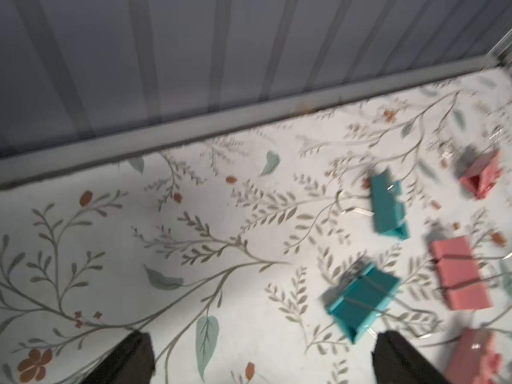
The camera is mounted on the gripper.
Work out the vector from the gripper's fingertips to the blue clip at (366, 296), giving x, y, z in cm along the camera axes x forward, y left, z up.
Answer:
(9.8, -7.2, -2.1)
